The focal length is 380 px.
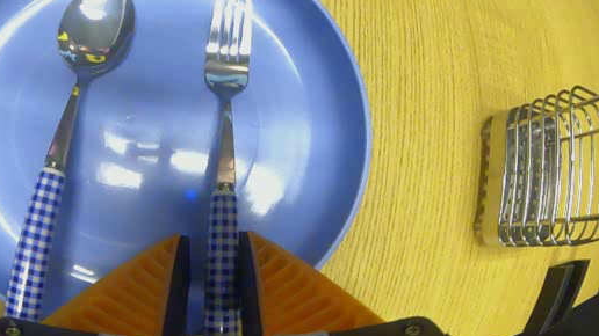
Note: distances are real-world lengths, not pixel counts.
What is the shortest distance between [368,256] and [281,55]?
0.125 meters

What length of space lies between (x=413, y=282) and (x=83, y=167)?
18.1 centimetres

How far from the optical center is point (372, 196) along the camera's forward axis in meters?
0.195

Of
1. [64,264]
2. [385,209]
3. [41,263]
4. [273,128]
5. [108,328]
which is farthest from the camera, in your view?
[385,209]

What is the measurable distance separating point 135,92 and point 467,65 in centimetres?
21.2

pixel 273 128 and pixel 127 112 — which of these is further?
pixel 273 128

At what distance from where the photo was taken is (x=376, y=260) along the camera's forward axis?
19.3 cm

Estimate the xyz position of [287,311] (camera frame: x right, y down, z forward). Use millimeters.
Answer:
(-1, 47, 102)

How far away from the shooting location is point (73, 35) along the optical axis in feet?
0.441

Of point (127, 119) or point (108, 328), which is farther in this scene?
point (127, 119)

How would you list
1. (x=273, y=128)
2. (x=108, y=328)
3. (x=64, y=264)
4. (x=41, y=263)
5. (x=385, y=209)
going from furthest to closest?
(x=385, y=209) → (x=273, y=128) → (x=64, y=264) → (x=41, y=263) → (x=108, y=328)

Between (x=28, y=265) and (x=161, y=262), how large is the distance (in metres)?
0.048

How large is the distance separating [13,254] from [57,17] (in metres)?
0.126

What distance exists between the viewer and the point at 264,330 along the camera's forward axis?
3.62 inches

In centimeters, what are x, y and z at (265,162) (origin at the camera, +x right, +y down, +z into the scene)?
(-1.5, -0.3, 16.9)

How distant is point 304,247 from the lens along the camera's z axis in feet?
0.510

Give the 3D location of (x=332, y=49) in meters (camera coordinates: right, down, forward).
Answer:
(0.017, -0.063, 0.172)

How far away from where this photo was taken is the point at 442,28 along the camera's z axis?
0.233 m

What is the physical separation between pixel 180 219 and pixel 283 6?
12.7 centimetres

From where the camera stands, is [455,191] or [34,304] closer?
[34,304]

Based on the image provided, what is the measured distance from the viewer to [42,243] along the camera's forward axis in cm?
11.1

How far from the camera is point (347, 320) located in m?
0.098

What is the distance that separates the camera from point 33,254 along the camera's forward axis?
108 millimetres
